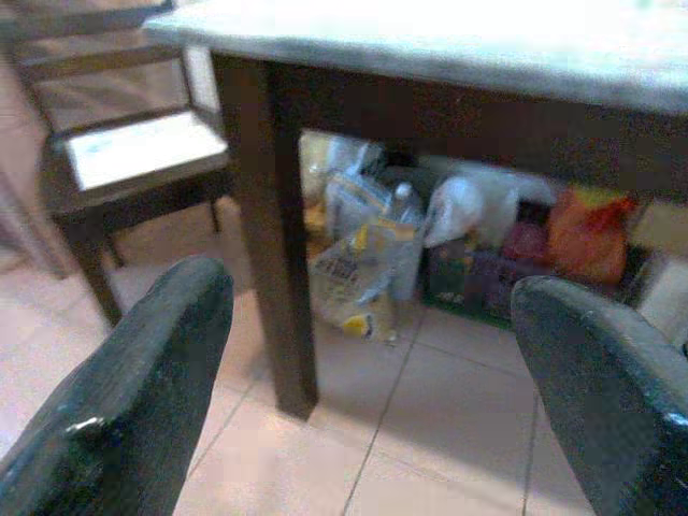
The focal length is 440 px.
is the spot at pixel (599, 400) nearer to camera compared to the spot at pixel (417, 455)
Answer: Yes
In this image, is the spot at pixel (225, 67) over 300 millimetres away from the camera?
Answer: Yes
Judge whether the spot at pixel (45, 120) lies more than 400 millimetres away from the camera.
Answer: Yes
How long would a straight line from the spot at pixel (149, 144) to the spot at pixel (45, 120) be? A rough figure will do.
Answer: 261 millimetres
